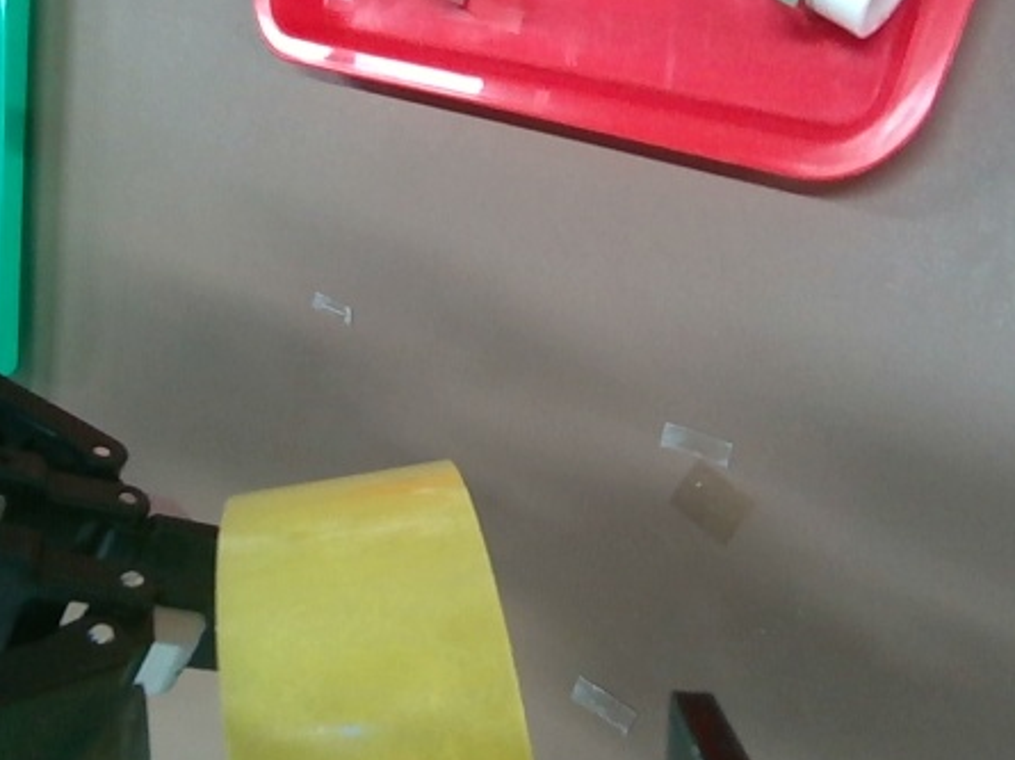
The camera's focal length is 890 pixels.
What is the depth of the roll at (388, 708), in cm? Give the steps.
Real size ≈ 5.5 cm
Edges: (224, 727), (521, 694)
Size in pixels = √((521 − 224)² + (727 − 694)²) = 299 px
Depth = focal length × real size / size in pixels = 890 × 5.5 / 299 = 16.4 cm
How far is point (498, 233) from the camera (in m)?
0.421
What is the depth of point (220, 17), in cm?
51.1
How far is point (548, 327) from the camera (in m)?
0.410
